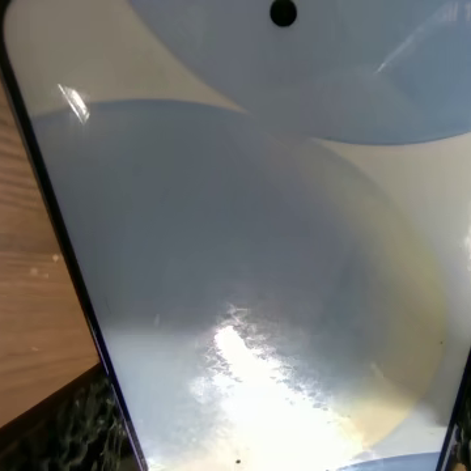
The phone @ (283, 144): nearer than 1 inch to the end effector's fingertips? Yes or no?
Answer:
no
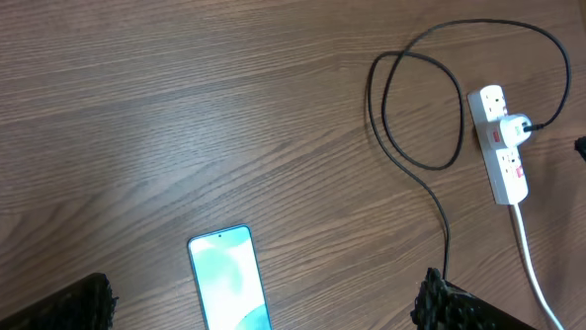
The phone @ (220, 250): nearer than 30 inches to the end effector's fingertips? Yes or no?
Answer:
yes
